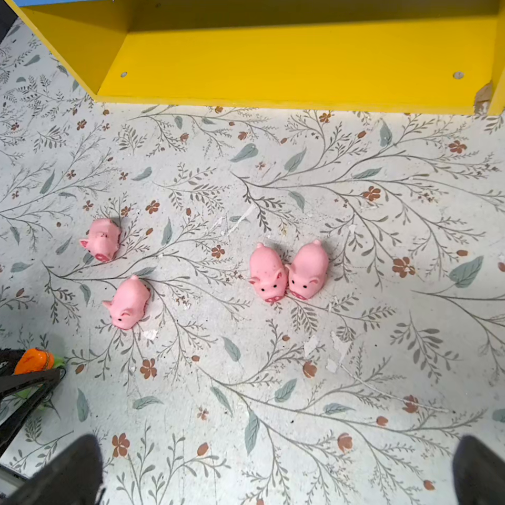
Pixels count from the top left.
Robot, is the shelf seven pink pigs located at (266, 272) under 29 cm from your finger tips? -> yes
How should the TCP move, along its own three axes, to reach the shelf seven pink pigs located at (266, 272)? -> 0.7 cm to the left, 6.9 cm down and 21.0 cm forward
